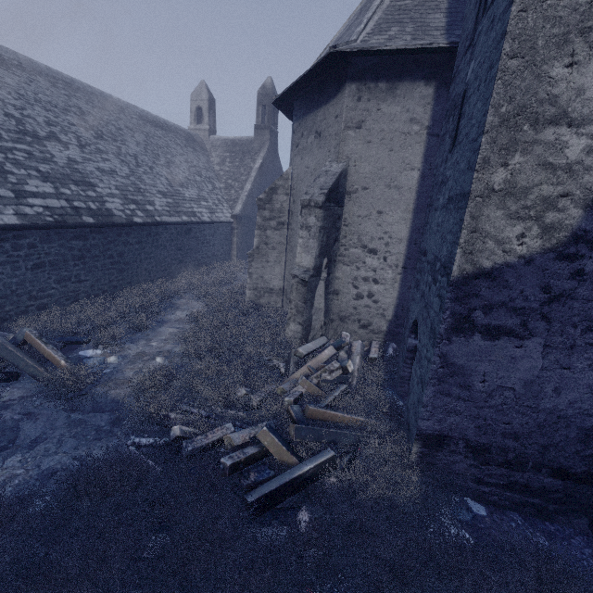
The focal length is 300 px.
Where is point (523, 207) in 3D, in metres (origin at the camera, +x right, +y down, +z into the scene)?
(2.55, -1.01, 3.34)

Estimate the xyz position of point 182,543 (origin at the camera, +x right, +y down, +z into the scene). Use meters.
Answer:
(-1.17, 2.54, 3.05)

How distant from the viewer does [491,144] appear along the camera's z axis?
3287 millimetres

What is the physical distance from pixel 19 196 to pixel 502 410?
11864 mm

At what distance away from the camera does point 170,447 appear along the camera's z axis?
443 cm

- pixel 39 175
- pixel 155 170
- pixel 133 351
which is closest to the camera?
pixel 133 351

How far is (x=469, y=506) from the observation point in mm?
4141

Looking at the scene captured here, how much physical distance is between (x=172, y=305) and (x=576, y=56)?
1129 cm

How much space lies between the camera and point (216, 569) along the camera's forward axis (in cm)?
293

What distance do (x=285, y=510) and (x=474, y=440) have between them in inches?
107

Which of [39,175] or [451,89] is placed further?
[39,175]

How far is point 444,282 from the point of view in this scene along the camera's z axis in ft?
13.1

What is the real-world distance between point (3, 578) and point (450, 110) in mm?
8870

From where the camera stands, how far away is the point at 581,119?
3.04 m

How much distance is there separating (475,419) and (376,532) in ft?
6.34

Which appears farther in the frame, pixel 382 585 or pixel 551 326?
pixel 551 326

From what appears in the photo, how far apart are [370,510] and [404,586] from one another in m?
0.73

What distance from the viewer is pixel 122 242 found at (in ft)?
36.0

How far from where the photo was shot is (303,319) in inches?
304

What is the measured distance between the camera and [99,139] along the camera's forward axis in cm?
1293

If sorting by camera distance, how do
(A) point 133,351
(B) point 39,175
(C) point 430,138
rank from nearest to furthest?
(C) point 430,138 → (A) point 133,351 → (B) point 39,175

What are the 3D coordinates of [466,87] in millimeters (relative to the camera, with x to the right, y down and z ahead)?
(2583, -3174, 4504)
